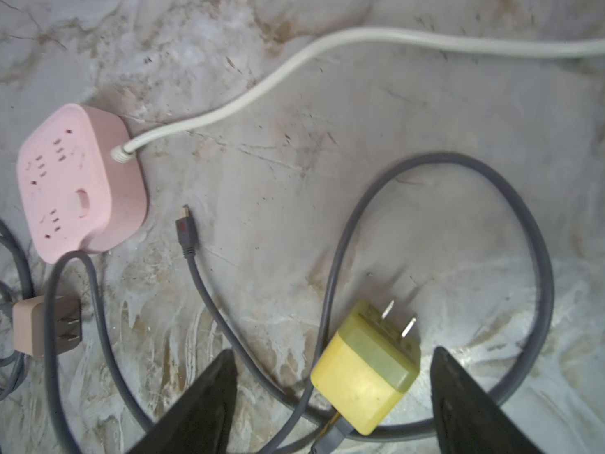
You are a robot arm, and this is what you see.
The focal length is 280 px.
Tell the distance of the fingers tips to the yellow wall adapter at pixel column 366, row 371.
50 millimeters
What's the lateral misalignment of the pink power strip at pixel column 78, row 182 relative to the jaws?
183 millimeters left
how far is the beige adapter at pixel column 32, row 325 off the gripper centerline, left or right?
242 millimeters left
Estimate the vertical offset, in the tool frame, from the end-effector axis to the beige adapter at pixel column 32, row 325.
90 millimeters down
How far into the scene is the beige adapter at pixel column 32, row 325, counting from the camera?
221 millimeters
